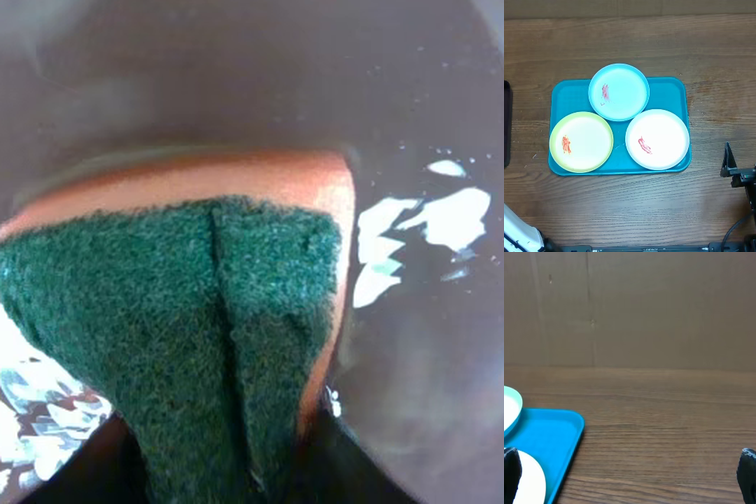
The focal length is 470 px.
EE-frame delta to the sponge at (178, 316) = 0.5cm left; 3.5cm up; 1.7cm back.
